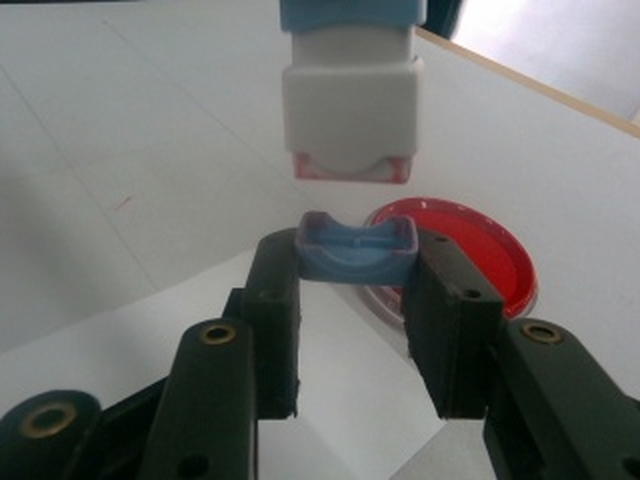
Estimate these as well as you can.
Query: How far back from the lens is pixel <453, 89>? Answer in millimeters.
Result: Roughly 376 millimeters.
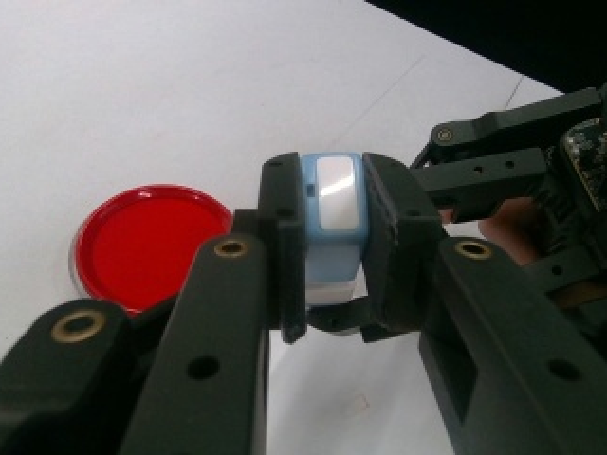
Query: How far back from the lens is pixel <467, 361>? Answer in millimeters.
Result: Roughly 75 millimeters.
